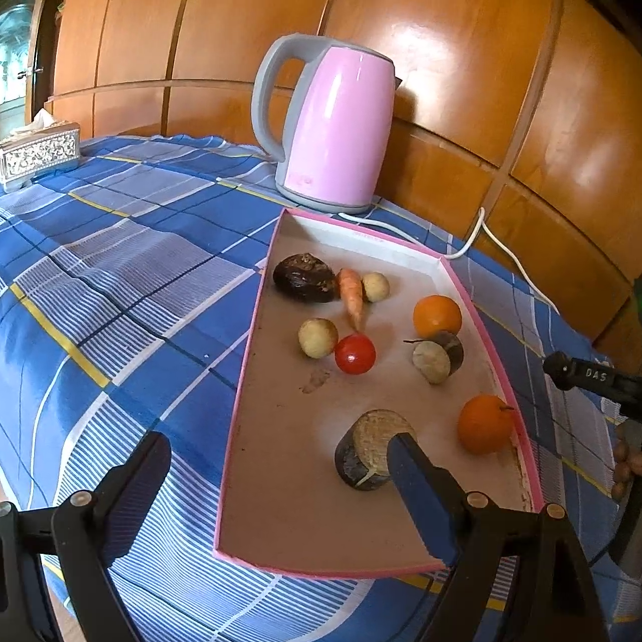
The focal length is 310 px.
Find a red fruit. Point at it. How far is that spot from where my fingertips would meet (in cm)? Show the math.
Where the fingertips would meet: pixel (277, 429), depth ≈ 13.1 cm
Red fruit: pixel (354, 353), depth ≈ 18.2 cm
Ahead = object depth − fingertip depth = 18.2 − 13.1 = 5.1 cm
Right of the fingertips ≈ 4.6 cm
Down from the fingertips ≈ -3.2 cm
Distance = √(ahead² + right² + down²) = √(5.1² + 4.6² + (-3.2)²) = 7.6 cm
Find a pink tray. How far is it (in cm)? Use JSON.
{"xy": [287, 516], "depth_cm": 13.1}
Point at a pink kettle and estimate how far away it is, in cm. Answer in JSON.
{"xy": [329, 156], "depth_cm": 33.1}
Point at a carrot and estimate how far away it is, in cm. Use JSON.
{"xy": [351, 290], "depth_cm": 23.4}
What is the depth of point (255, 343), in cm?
19.9
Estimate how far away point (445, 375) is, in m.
0.19
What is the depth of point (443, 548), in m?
0.06
